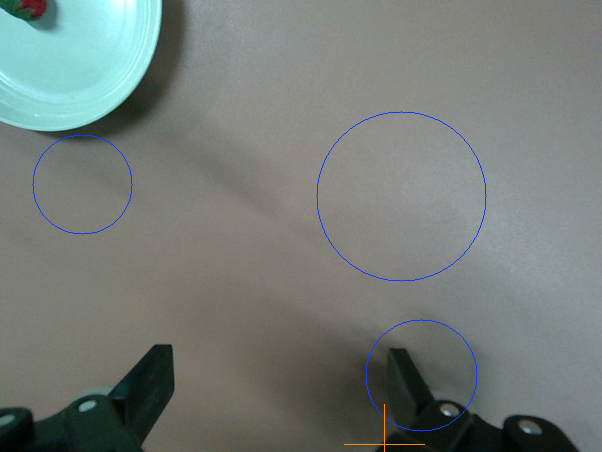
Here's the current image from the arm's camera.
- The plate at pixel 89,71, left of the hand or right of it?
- Left
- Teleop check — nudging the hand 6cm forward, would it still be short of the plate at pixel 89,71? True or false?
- True
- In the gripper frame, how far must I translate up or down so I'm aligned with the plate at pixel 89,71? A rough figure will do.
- 18cm up
